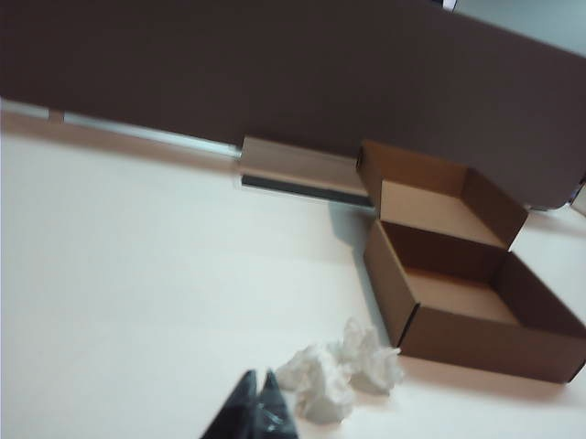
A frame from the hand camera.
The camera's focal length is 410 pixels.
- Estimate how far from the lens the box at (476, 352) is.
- I'd say 42.4 cm.
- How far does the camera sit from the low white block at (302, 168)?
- Its depth is about 79.7 cm.
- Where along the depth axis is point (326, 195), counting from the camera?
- Around 75.8 cm.
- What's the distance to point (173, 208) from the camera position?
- Close to 56.5 cm.
